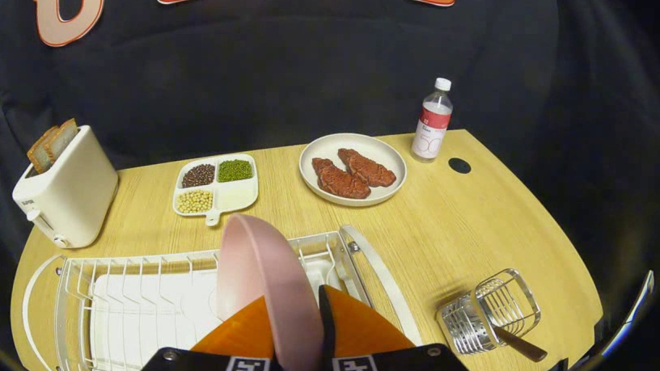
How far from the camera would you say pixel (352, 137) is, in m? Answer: 0.551 metres.
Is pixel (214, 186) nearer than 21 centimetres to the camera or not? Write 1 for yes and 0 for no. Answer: 0
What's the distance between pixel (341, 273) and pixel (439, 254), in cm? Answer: 16.0 centimetres.
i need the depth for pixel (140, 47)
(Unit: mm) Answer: 363 millimetres.
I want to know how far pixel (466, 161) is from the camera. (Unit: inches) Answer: 21.6 inches.
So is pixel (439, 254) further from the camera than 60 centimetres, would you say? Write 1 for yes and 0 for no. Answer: 0
